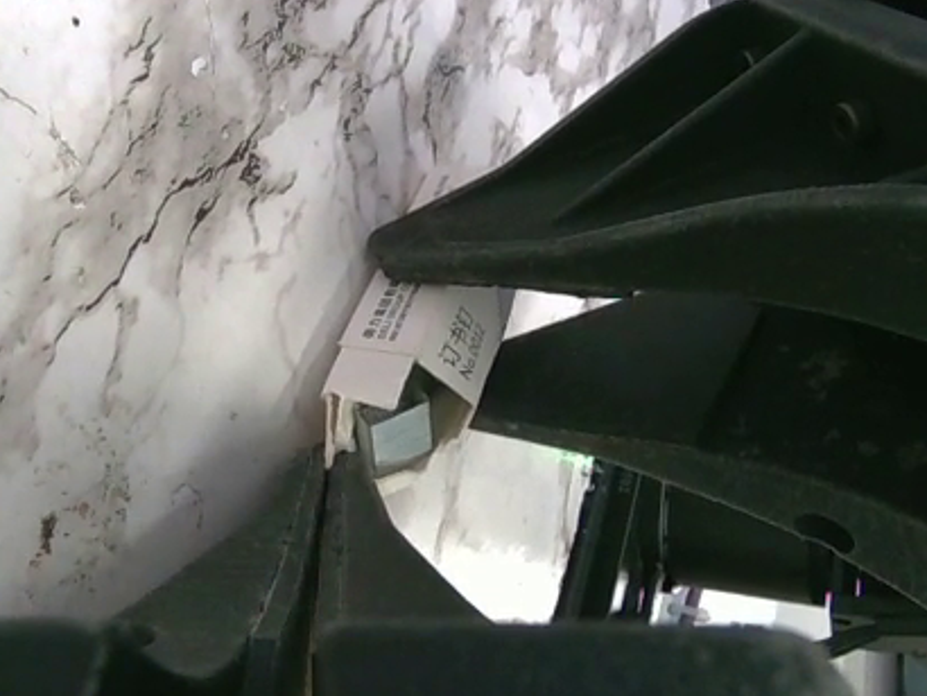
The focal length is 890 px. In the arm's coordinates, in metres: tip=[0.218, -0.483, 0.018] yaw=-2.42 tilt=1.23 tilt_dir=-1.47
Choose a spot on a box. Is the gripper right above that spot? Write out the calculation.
Box: at (421, 346)
Where the gripper would land: (296, 468)
Offset right in the picture ≈ 0.011 m
Offset up in the picture ≈ 0.020 m
Picture right, in the arm's axes = (cos(yaw), sin(yaw)) = (cos(-2.42), sin(-2.42)) = (-0.751, -0.661)
Picture up, in the arm's axes = (-sin(yaw), cos(yaw)) = (0.661, -0.751)
Move = offset right × picture right + offset up × picture up = 0.011 × (-0.751, -0.661) + 0.020 × (0.661, -0.751) = (0.005, -0.022) m
Target = tip + move = (0.218, -0.483) + (0.005, -0.022) = (0.223, -0.505) m
Distance to move = √(0.005² + (-0.022)²) = 0.023 m
Lined up (within 0.02 m)? 0.023 ≥ 0.02, so no
